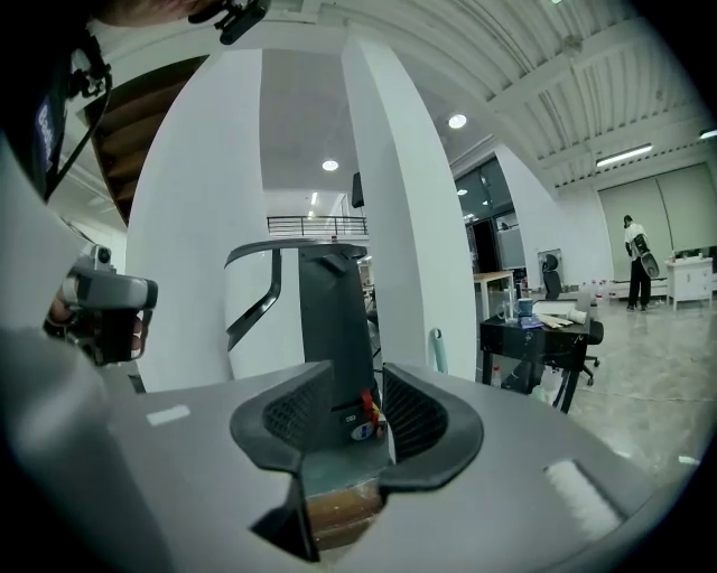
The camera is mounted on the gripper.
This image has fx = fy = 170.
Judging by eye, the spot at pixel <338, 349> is 71.2 centimetres from the camera.
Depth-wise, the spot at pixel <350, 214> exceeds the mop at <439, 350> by 667.1 centimetres.
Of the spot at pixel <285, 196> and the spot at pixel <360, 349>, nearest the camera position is the spot at pixel <360, 349>.
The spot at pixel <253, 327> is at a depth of 60.7 centimetres.
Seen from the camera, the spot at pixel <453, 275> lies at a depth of 39.7 centimetres.
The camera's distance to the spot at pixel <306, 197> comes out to 658.0 centimetres.
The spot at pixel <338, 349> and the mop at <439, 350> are 48.6 centimetres apart.
